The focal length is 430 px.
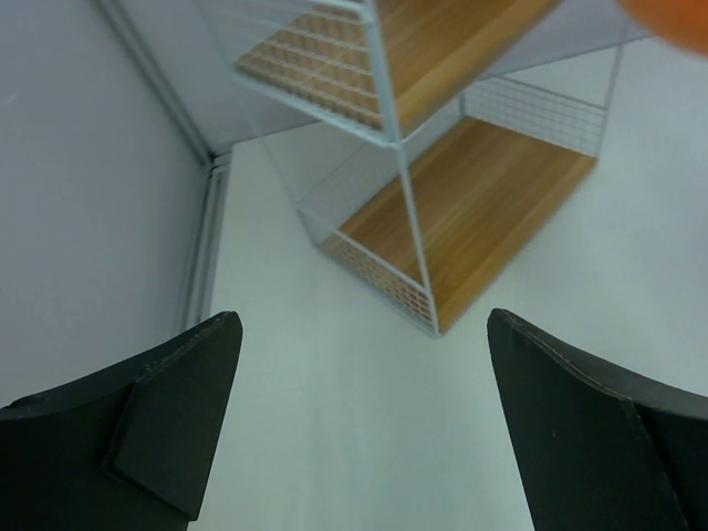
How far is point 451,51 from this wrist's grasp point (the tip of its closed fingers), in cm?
21.0

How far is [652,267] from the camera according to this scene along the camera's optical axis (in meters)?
0.425

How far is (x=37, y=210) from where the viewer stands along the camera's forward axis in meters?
0.390

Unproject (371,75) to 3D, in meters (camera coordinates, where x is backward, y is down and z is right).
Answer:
(-0.234, -0.103, 0.006)

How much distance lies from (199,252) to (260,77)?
1.132ft

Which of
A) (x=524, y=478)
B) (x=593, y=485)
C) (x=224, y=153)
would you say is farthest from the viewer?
(x=224, y=153)

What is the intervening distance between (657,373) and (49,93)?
0.633m

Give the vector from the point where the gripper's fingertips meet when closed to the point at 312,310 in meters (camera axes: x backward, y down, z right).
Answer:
(-0.341, 0.031, -0.054)

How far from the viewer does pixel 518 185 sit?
51.1cm

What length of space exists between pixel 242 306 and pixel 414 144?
315 mm

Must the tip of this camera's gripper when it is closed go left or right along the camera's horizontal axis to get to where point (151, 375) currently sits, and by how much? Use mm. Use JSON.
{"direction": "left", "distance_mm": 45}

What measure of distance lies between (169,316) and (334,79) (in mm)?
409

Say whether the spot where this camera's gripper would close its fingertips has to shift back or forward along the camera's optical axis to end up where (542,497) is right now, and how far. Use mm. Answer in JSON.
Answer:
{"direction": "back", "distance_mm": 46}

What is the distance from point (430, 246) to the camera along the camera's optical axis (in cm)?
48.7

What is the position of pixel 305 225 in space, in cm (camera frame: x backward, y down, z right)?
(-50.9, -4.8, -6.3)

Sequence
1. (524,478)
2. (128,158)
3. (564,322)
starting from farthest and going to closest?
(128,158), (564,322), (524,478)

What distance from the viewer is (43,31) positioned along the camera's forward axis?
17.57 inches

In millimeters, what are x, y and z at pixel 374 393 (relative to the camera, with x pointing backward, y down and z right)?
(-416, 122, 14)

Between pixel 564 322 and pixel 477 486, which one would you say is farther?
pixel 564 322

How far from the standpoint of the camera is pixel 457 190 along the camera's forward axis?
529 millimetres

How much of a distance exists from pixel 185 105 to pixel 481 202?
497 millimetres

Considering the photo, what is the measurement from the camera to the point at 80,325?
410mm

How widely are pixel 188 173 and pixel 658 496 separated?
729 mm

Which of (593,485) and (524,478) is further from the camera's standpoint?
(524,478)

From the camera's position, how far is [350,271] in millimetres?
506

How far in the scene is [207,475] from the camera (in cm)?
12.0

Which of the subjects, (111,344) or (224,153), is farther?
(224,153)
